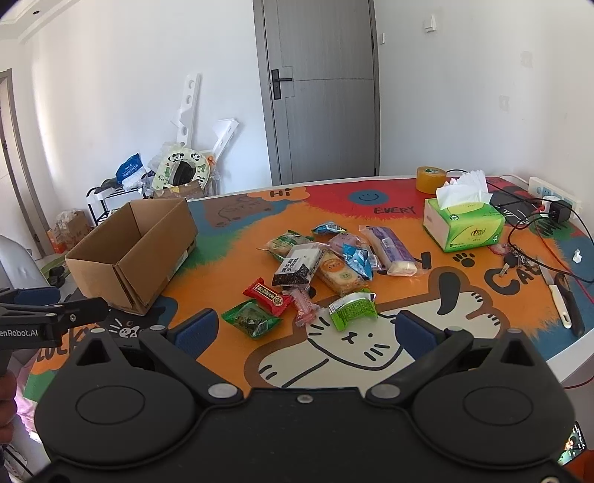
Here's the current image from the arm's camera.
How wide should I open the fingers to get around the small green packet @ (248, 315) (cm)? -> Somewhere near 3.5 cm.
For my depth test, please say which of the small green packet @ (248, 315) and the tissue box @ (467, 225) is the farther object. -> It would be the tissue box.
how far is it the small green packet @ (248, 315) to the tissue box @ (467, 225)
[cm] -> The distance is about 35.8 cm.
